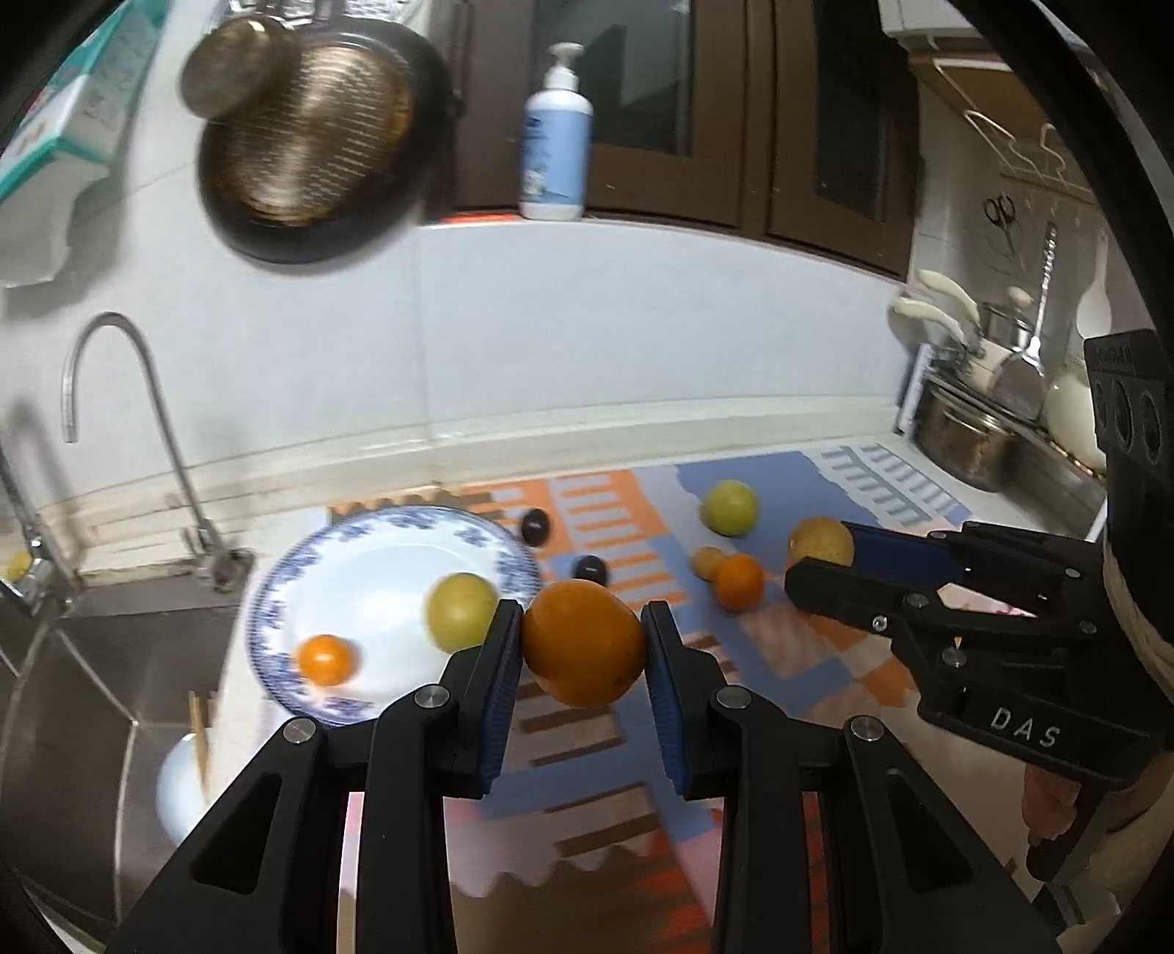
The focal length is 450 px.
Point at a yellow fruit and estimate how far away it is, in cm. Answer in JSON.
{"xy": [462, 604], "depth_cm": 24.9}
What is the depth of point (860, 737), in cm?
6.1
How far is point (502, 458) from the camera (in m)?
0.44
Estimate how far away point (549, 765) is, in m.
0.21
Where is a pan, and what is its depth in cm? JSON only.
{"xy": [303, 177], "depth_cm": 21.8}
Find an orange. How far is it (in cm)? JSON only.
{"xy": [580, 637], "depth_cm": 10.4}
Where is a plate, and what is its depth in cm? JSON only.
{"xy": [360, 577], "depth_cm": 31.3}
